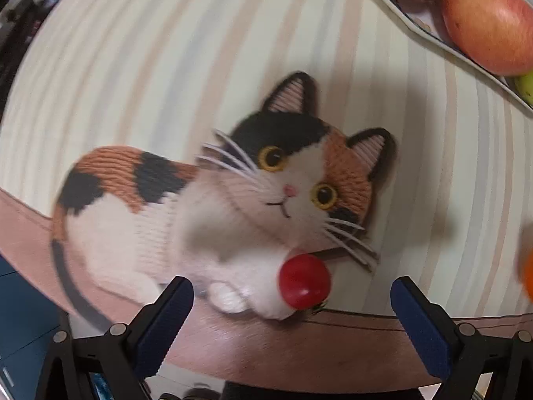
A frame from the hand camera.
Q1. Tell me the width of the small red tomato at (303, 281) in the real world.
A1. 3.0 centimeters.

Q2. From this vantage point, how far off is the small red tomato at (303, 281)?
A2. 12.5 centimeters.

